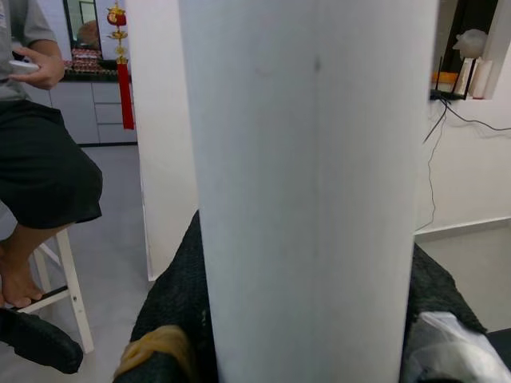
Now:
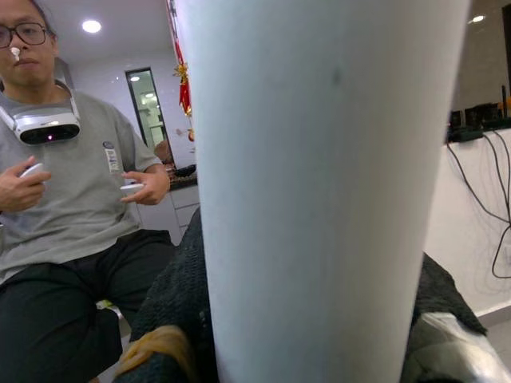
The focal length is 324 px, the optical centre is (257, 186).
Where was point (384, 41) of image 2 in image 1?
out of view
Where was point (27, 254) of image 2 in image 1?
out of view
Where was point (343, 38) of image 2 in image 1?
out of view
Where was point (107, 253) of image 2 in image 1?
out of view
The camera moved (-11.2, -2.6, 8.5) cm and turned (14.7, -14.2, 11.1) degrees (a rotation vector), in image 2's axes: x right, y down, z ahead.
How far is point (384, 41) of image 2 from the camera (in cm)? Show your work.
In image 1: out of view, so can't triangulate
Estimated depth: about 4.7 cm
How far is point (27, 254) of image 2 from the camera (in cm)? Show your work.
In image 1: out of view, so can't triangulate
Estimated depth: about 86.8 cm
